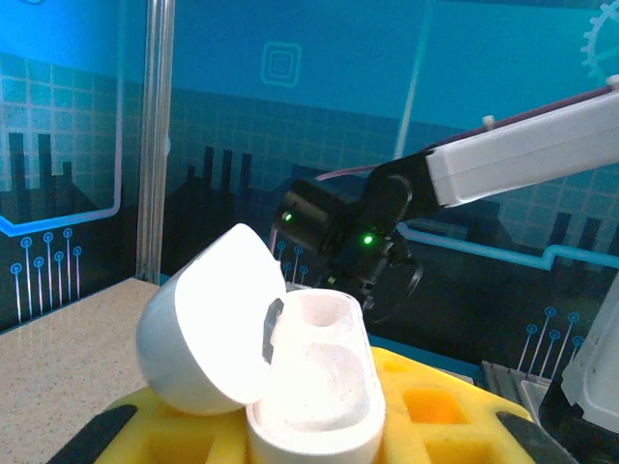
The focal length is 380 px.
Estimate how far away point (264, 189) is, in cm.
75.6
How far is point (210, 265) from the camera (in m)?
0.07
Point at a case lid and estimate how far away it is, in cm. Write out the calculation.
Pixel: (208, 333)
Edge pixels: (174, 275), (265, 386)
Size in the image = √((265 − 174)² + (386 − 275)²) = 144 px
Actual size ≈ 2.5 cm
Depth = focal length × actual size ÷ size in the image = 380 × 2.5 ÷ 144 = 6.6 cm
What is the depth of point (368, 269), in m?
0.37
